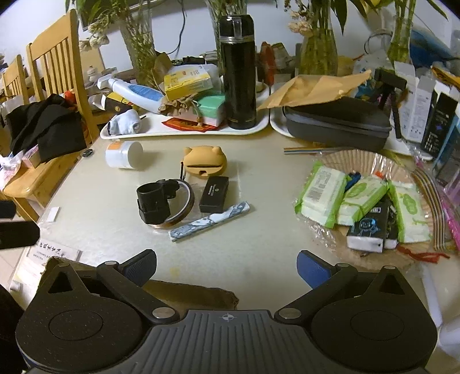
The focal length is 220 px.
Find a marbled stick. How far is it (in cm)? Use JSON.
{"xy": [208, 221], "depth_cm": 29.3}
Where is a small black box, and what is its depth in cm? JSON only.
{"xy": [214, 194], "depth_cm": 30.7}
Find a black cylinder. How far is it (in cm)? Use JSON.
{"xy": [153, 205], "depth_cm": 27.7}
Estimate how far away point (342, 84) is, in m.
0.283
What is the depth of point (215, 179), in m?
0.331
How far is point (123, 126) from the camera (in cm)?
44.9
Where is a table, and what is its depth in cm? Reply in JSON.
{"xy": [258, 264], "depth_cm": 25.7}
